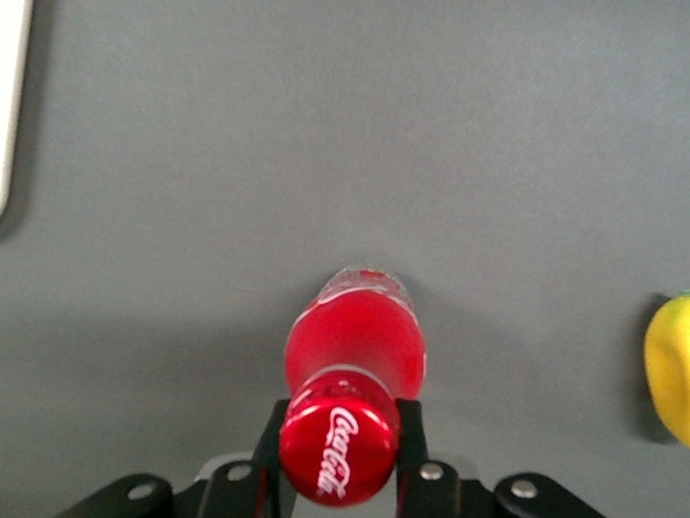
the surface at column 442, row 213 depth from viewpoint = 31.1 cm
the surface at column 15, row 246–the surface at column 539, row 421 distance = 33.3 cm
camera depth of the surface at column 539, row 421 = 31.8 cm
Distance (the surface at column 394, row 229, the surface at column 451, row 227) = 3.3 cm
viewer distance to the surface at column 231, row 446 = 33.3 cm
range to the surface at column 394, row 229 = 31.4 cm
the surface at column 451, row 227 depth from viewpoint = 31.2 cm
